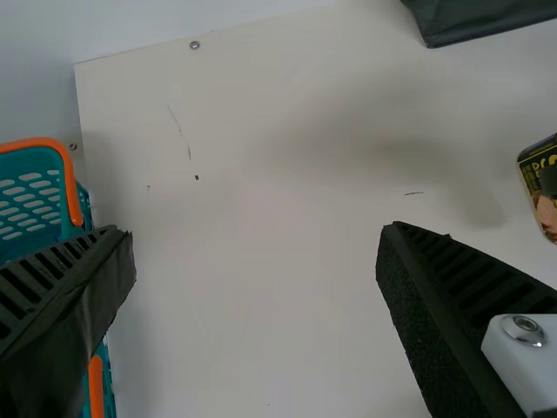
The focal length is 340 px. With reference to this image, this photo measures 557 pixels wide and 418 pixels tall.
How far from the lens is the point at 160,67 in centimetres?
47.0

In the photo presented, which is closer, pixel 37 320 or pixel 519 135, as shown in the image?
pixel 37 320

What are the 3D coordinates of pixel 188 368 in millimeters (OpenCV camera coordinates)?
(-90, 164, 335)

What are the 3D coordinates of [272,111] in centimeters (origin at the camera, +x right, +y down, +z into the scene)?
(-0.8, -12.1, 44.3)

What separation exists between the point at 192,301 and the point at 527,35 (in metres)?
0.584

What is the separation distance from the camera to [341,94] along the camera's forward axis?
45.2cm

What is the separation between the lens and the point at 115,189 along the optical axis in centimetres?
40.6

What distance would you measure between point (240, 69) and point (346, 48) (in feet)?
0.506

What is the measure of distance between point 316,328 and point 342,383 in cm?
5.6

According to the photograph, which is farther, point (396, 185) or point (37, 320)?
point (396, 185)

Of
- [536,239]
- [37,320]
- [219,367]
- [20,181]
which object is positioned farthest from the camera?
[20,181]

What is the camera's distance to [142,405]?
324 millimetres

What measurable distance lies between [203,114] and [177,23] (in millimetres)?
142

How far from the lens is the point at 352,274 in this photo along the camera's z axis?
367mm

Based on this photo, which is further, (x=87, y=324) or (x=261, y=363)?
(x=261, y=363)

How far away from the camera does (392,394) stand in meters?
0.326

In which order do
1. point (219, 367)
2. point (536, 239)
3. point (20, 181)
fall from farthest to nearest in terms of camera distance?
point (20, 181) > point (536, 239) > point (219, 367)

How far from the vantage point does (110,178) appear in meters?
0.411

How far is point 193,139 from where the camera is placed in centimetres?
42.9

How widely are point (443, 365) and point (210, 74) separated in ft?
1.527

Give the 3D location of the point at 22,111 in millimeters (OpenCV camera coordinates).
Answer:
(-390, -141, 511)

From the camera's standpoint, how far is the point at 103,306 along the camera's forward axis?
0.304ft

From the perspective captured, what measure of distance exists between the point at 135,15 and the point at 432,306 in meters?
0.503
